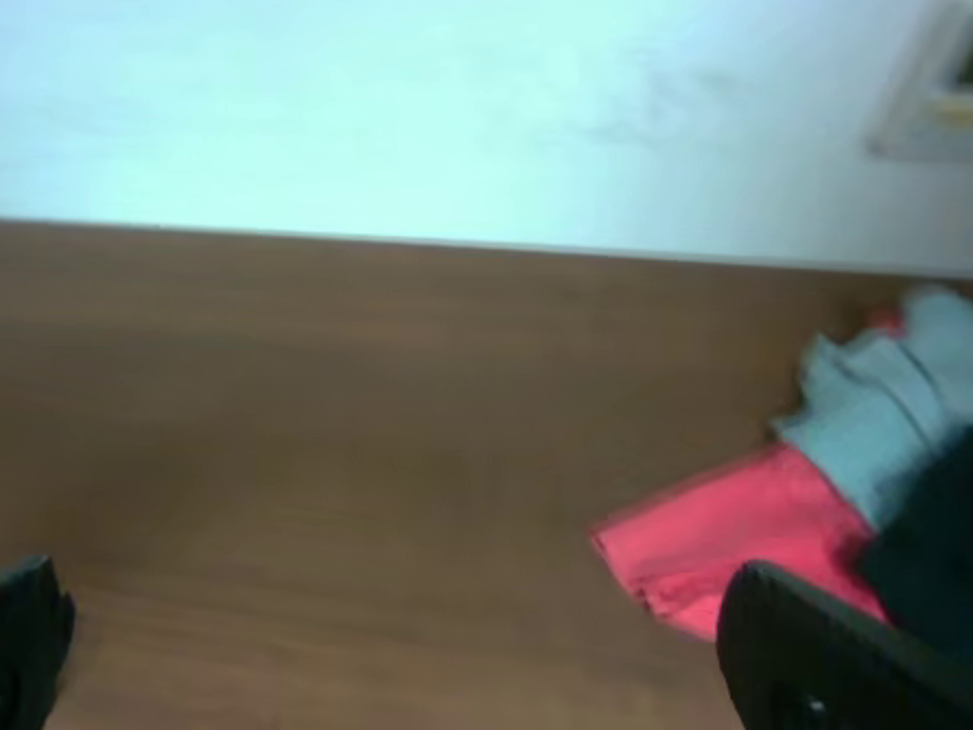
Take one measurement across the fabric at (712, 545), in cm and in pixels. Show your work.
Actual span ≈ 18.6 cm
Endpoints: (607, 559), (867, 526)
Span in pixels = √((867 - 607)² + (559 - 526)²) = 262 px
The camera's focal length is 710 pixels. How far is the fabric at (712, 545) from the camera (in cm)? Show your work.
Distance = focal length × actual span / span in pixels = 710 × 18.6 / 262 = 50.4 cm
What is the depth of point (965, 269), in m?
0.698
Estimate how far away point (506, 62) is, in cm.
59.5
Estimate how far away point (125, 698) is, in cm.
42.7
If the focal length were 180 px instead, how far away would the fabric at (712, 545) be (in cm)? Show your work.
Distance = focal length × actual span / span in pixels = 180 × 18.6 / 262 = 12.8 cm
